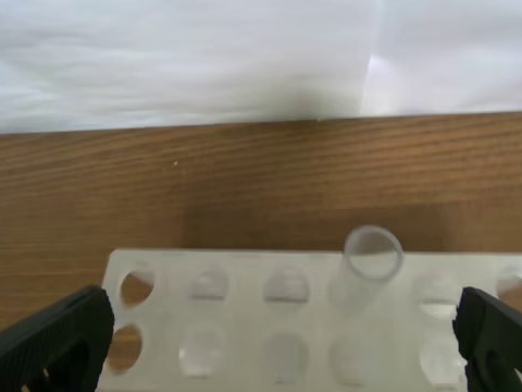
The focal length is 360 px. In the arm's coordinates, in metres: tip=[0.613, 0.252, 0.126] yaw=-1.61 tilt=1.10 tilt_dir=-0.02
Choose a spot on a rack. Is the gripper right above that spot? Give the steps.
Rack: pixel (261, 326)
Going straight down, the gripper lands at: (296, 330)
Gap right in the image ≈ -0.014 m
Gap up in the image ≈ 0.000 m
Image right, in the arm's axes = (cos(yaw), sin(yaw)) = (cos(-1.61), sin(-1.61)) = (-0.039, -0.999)
Image up, in the arm's axes = (-sin(yaw), cos(yaw)) = (0.999, -0.039)
Move = gap right · image right + gap up · image up = -0.014 · (-0.039, -0.999) + 0.000 · (0.999, -0.039) = (0.001, 0.014) m
Target = tip + move = (0.613, 0.252) + (0.001, 0.014) = (0.614, 0.266) m
Length of the move = √(0.001² + 0.014²) = 0.014 m
Lined up (within 0.02 m)? 0.014 < 0.02, so yes
